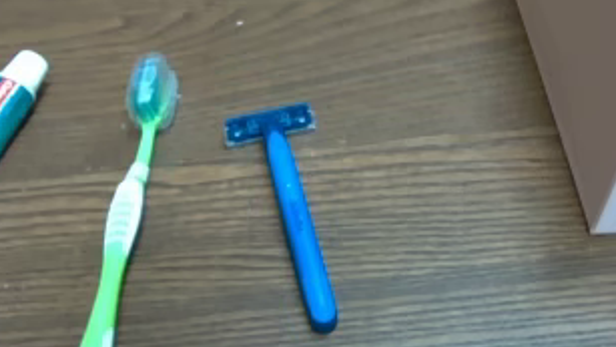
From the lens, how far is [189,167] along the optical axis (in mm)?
301

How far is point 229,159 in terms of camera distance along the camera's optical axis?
0.303 metres

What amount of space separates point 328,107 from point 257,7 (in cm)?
9.7

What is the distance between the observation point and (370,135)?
0.306 metres

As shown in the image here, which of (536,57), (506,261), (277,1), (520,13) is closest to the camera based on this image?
(506,261)

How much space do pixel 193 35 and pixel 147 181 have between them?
10.8 cm

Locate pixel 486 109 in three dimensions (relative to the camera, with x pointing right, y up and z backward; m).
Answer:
(0.087, 0.031, -0.312)

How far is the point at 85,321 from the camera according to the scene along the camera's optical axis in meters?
0.252

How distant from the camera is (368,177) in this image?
0.289 metres

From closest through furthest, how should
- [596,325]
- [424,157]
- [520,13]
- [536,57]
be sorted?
[596,325] → [424,157] → [536,57] → [520,13]

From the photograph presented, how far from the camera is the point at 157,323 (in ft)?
0.818

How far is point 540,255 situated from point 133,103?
19.4cm

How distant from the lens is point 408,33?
356mm

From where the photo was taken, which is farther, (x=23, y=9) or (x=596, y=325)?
(x=23, y=9)

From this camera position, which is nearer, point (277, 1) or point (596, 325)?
point (596, 325)

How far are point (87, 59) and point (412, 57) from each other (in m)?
0.176

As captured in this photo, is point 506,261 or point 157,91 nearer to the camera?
point 506,261

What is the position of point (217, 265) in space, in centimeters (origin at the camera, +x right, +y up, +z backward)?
(-3.5, -3.7, -26.4)

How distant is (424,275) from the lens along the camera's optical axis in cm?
25.4

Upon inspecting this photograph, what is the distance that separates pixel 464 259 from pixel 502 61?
0.419 ft

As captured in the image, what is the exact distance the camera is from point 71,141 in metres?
0.318

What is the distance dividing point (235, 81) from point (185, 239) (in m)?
0.100

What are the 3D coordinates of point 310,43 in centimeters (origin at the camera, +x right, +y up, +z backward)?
(0.2, 7.2, -35.7)
